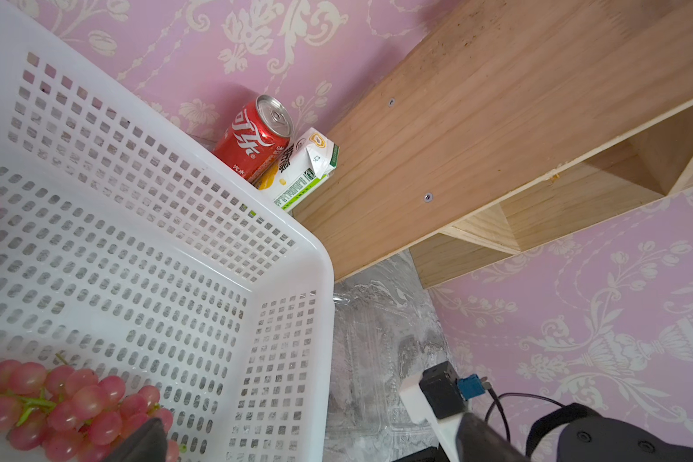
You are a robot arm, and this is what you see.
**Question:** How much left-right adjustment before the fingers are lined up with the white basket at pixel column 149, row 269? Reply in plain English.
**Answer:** The arm's lateral step to align the jaws with the white basket is 0.164 m left.

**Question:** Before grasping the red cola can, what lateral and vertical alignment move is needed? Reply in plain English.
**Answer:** Aligning the claw with the red cola can in the gripper frame takes 0.065 m left and 0.050 m up.

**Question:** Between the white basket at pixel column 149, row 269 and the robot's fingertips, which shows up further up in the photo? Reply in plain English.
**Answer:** The white basket at pixel column 149, row 269 is further up in the photo.

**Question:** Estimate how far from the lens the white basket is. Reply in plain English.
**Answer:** Along the camera's viewing axis, the white basket is 0.300 m out.

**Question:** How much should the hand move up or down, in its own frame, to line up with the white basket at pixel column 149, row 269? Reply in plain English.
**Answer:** The up/down offset of the white basket at pixel column 149, row 269 from the tool axis, in the gripper's own frame, is 0.055 m down.

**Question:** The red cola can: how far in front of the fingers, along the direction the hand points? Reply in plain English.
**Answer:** Along the tool axis, the red cola can sits beyond the tool tip by 0.302 m.

